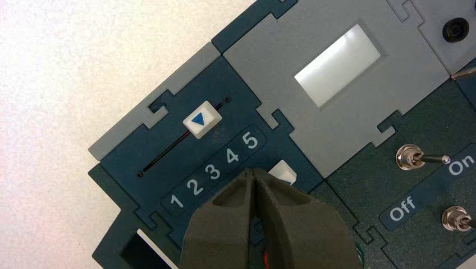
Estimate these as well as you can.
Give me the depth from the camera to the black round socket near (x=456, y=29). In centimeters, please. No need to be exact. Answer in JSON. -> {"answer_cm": 14}
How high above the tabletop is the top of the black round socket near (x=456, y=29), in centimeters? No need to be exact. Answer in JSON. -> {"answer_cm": 9}
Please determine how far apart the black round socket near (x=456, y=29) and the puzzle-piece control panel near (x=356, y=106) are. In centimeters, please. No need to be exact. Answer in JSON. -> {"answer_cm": 7}
